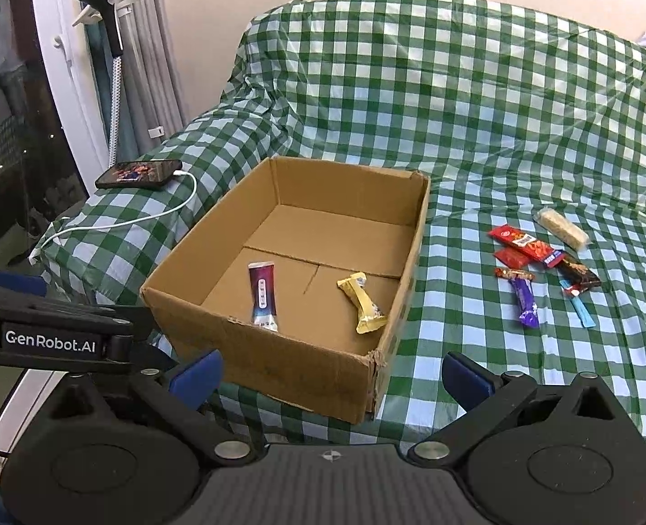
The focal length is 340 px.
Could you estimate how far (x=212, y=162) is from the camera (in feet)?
1.929

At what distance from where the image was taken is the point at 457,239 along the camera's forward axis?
56.9 centimetres

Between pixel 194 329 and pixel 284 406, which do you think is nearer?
pixel 194 329

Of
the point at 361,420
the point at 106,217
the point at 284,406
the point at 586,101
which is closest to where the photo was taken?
the point at 361,420

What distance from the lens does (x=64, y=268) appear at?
36.3cm

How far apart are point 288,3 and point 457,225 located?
0.706m

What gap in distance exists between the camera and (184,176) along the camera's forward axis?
1.734 ft

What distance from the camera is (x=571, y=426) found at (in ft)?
0.170

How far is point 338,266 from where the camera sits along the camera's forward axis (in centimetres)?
50.2

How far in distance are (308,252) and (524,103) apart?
1.995 feet

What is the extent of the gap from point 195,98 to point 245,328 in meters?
1.090

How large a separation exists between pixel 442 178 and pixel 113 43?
904 millimetres

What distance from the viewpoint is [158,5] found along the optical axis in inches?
31.50

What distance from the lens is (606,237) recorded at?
1.736 ft

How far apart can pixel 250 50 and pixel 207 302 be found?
2.214 feet

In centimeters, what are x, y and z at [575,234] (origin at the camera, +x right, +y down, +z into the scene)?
(47.7, -5.7, 51.1)

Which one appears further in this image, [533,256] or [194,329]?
[533,256]

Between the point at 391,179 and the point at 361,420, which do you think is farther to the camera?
the point at 391,179

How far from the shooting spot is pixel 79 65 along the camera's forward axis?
2.505 feet

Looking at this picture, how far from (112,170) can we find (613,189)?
1099 millimetres

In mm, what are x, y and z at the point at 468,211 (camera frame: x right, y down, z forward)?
(281, -101, 611)

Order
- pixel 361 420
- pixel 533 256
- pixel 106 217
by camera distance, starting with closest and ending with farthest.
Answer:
pixel 361 420 → pixel 106 217 → pixel 533 256

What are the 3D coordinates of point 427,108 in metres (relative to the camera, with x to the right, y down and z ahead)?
(0.239, -0.360, 0.703)
